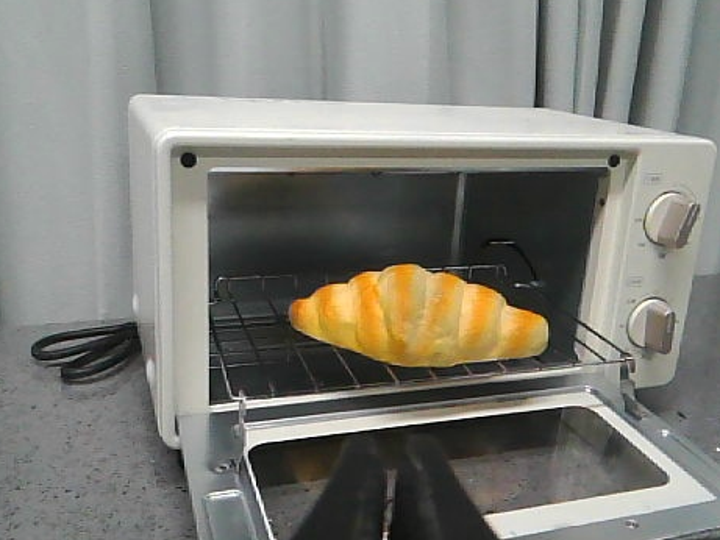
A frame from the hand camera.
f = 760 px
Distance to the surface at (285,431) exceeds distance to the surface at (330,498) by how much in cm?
approximately 35.8 centimetres

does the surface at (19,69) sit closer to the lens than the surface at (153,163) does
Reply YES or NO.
NO

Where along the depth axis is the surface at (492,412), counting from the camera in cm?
approximately 48.0 centimetres

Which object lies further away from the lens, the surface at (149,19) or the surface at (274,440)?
the surface at (149,19)

